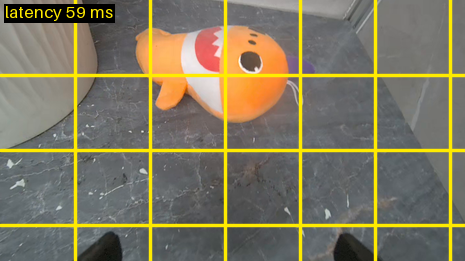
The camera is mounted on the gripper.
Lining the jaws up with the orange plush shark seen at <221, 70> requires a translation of 0.5 cm to the left and 2.8 cm up.
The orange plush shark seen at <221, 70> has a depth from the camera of 21.6 cm.
